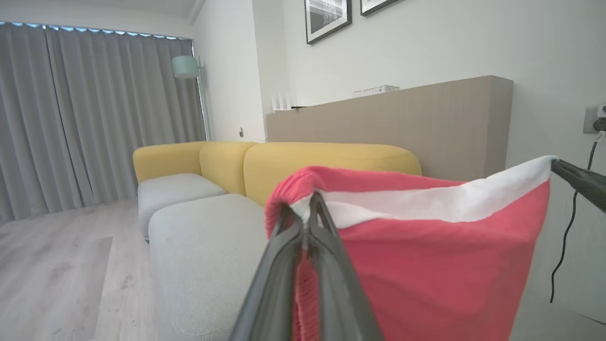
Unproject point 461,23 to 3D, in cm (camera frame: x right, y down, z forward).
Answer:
(65.0, -64.5, 91.0)

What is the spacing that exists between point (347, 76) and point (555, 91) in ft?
3.219

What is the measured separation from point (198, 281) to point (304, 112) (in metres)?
1.113

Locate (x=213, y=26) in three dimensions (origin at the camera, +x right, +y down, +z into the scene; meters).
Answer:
(-0.959, -1.653, 2.423)

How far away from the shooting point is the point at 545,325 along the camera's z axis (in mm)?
812

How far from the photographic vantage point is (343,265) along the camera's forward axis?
0.221 ft

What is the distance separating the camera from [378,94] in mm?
1006

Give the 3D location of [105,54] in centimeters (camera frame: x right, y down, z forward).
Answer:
(-233.7, -149.9, 261.9)

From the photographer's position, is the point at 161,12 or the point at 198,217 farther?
the point at 161,12

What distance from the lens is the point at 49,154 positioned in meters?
2.418

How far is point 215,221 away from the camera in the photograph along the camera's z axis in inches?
40.70

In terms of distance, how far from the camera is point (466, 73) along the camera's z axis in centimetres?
92.9

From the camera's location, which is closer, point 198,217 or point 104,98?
point 198,217

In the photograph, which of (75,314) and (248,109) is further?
(248,109)

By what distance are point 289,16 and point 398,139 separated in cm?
147.8

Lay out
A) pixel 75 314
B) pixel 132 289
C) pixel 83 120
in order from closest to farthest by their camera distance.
pixel 75 314, pixel 132 289, pixel 83 120

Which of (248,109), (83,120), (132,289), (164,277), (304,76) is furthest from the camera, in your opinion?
(83,120)

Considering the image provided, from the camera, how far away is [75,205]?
2603 mm

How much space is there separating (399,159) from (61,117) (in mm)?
3534

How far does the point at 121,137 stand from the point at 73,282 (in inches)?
85.78

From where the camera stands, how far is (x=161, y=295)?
643 mm

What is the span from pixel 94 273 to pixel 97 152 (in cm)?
208.0

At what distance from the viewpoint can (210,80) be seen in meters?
2.778
